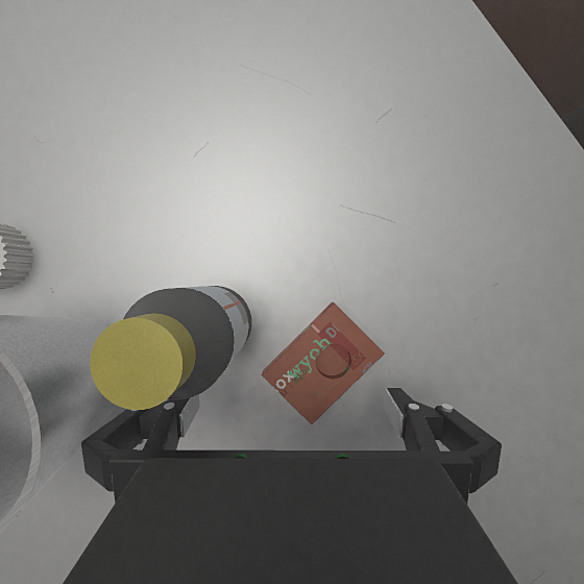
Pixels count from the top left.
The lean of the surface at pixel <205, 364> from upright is 29 degrees.
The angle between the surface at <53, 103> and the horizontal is 0 degrees.
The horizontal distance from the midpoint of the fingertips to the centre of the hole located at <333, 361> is 1.1 in.
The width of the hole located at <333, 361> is 0.9 in.
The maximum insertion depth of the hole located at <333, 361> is 0.3 in.
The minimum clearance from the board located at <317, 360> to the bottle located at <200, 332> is 0.8 in.
